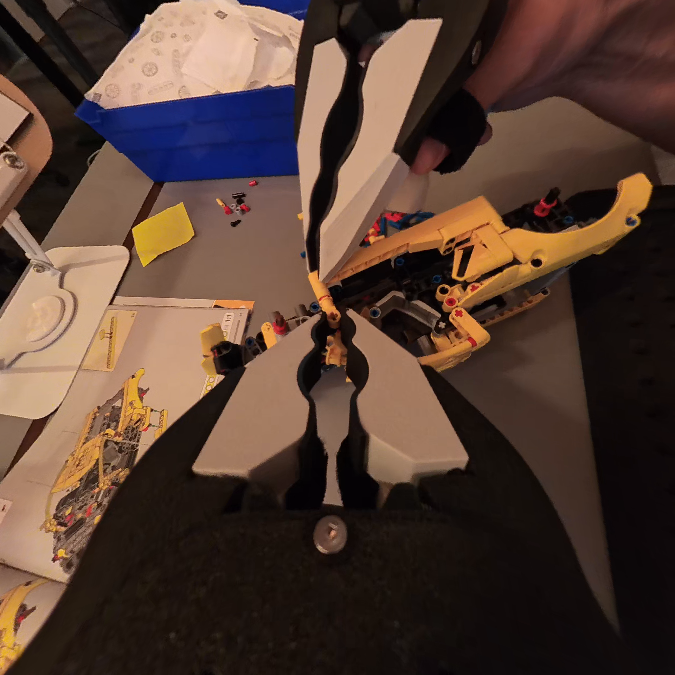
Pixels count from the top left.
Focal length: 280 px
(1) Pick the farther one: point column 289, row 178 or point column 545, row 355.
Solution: point column 289, row 178
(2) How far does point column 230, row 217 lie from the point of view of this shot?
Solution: 36.2 cm
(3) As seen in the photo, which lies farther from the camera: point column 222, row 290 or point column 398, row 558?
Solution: point column 222, row 290
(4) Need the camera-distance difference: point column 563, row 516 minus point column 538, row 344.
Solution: -4.3 cm
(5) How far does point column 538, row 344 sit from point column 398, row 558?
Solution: 24.1 cm
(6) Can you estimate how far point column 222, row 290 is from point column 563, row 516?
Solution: 35.5 cm
